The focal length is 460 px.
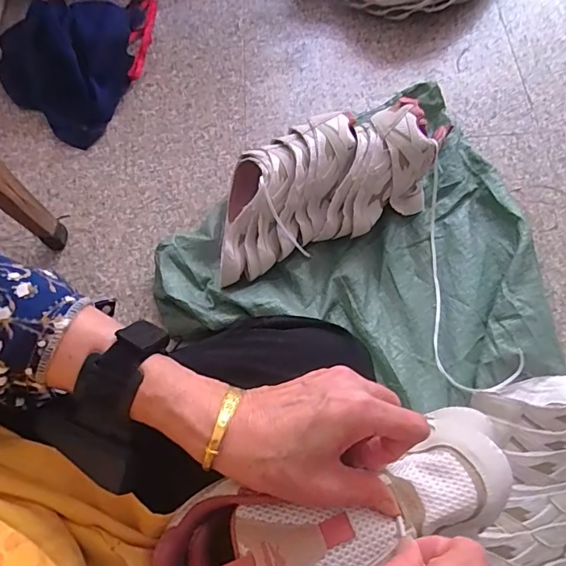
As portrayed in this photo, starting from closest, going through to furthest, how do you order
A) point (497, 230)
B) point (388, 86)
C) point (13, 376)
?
1. point (13, 376)
2. point (497, 230)
3. point (388, 86)

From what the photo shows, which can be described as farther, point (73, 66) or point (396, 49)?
point (396, 49)

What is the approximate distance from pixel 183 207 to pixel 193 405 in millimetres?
719

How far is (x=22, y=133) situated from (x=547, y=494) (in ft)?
3.949

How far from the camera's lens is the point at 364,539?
0.941 feet

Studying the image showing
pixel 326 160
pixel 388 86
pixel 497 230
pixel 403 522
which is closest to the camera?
pixel 403 522

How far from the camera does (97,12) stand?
115.1cm

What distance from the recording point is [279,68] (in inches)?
43.94

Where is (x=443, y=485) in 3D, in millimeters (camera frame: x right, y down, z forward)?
(107, 136, 307)

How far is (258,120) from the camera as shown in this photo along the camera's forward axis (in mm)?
1034

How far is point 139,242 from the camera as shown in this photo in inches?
35.06

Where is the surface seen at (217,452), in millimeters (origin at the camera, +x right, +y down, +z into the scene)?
(-37, 94, 255)

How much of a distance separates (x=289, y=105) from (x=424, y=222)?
0.429 metres

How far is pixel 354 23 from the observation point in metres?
1.206

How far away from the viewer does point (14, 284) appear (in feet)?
0.878

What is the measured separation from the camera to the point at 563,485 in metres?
0.582

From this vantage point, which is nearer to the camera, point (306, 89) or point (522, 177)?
point (522, 177)

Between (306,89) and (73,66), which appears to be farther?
(306,89)

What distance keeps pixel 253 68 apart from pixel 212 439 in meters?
1.062

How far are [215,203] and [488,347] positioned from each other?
0.569m

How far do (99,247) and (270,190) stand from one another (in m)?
0.365

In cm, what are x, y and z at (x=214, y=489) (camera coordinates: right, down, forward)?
(-4.8, 14.3, 31.7)

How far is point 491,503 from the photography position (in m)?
0.303
